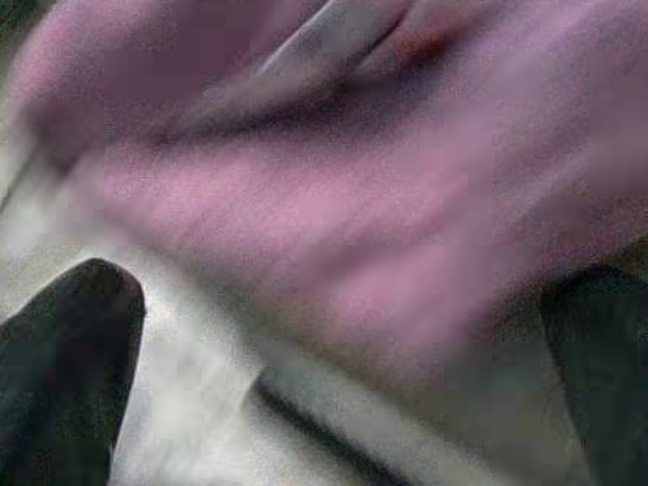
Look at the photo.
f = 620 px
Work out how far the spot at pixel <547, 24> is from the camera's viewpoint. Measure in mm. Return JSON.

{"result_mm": 78}

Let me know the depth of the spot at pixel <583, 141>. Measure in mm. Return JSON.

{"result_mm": 76}

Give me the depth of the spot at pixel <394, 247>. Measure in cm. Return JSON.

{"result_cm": 9.8}

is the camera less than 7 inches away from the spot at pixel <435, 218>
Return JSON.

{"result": true}

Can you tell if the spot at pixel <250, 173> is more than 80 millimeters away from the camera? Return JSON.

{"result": true}

